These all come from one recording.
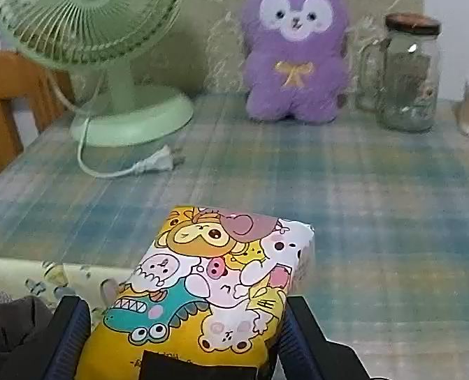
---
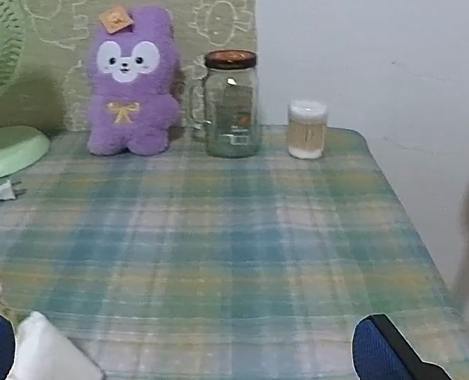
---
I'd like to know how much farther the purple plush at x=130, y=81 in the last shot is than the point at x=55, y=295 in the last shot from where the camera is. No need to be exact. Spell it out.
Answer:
eight inches
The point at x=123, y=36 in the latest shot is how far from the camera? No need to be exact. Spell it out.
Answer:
twenty-three inches
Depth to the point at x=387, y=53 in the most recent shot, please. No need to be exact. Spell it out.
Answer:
twenty-five inches
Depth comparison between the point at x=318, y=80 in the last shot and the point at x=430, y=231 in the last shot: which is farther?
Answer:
the point at x=430, y=231 in the last shot
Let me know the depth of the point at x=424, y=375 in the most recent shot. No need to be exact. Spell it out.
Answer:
three inches
